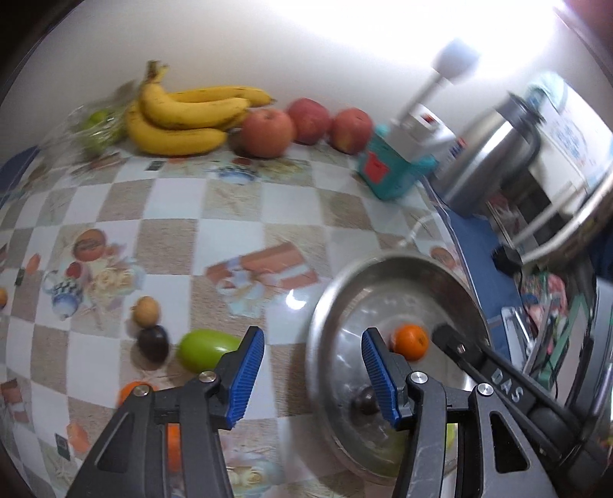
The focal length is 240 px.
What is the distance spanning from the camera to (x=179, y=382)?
15.1cm

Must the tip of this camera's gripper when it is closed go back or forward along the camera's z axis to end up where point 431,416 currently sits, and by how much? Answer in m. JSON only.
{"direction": "back", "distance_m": 0.076}

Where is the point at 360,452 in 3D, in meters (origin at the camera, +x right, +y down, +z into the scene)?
(0.041, 0.150, 0.148)

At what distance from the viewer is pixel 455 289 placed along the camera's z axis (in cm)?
24.5

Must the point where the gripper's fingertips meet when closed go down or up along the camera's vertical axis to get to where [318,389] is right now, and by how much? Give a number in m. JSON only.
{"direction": "down", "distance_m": 0.050}

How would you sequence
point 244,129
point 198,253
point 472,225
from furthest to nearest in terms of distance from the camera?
point 472,225
point 244,129
point 198,253

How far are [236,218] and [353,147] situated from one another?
233mm

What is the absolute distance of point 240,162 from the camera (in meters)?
0.27

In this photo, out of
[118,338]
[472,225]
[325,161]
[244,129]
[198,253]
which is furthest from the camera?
[472,225]

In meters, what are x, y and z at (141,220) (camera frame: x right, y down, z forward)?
(-0.179, -0.052, 0.198)

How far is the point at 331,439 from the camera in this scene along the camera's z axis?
13.3cm

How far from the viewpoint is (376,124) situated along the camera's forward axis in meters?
0.39

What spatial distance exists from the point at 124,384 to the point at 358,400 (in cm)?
19.7

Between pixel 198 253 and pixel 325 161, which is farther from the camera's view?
pixel 325 161

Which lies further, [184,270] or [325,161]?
[325,161]

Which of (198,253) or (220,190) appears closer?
(198,253)

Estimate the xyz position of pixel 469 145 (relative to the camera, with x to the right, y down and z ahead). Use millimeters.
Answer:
(282, -221, 304)

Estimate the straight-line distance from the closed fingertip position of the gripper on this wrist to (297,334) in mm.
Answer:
73

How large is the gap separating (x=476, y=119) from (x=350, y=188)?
0.30 m

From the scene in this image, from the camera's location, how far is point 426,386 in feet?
0.22

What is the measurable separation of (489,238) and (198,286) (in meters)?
0.53

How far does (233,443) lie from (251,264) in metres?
0.16

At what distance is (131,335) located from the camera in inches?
5.99

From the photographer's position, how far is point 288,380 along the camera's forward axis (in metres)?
0.18

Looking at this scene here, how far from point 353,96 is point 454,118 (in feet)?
0.85

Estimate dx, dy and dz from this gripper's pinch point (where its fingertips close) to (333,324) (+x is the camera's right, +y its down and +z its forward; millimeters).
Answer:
(20, 12, 67)

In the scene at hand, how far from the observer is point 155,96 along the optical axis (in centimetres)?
19.8
